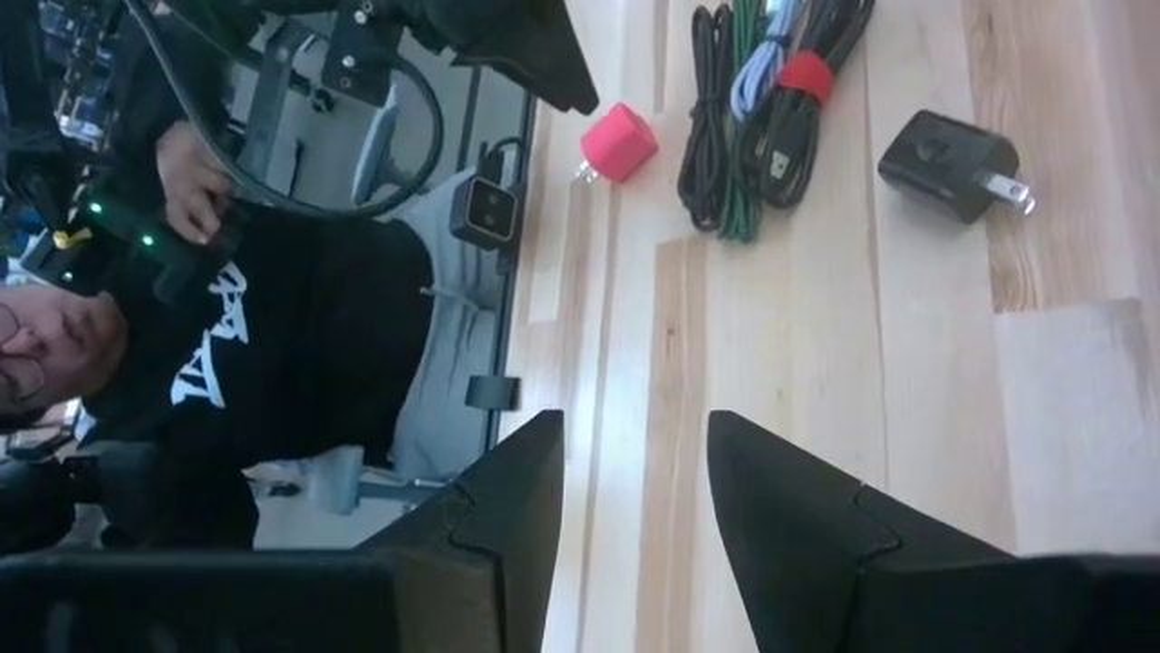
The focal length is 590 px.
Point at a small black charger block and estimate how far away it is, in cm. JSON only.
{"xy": [948, 162], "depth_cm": 23.9}
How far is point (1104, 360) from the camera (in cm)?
21.5
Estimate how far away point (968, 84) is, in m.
0.272
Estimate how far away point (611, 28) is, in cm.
47.5
